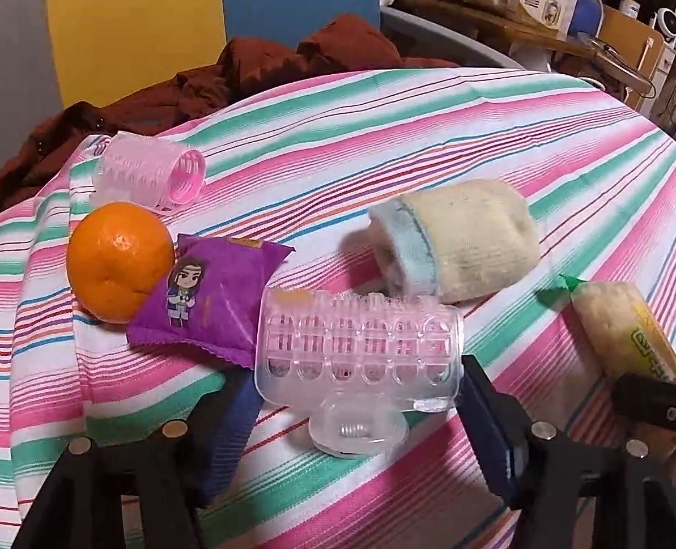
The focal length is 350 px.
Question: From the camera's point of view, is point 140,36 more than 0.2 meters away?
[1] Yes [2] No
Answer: [1]

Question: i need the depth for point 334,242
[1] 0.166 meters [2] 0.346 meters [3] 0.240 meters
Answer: [1]

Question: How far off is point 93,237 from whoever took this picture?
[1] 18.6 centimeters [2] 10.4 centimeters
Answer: [2]

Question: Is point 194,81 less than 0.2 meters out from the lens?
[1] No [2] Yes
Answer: [1]

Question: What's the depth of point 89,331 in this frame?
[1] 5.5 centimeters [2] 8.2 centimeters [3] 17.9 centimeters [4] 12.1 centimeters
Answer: [4]

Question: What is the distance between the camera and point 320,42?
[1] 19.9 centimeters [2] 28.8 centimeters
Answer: [2]

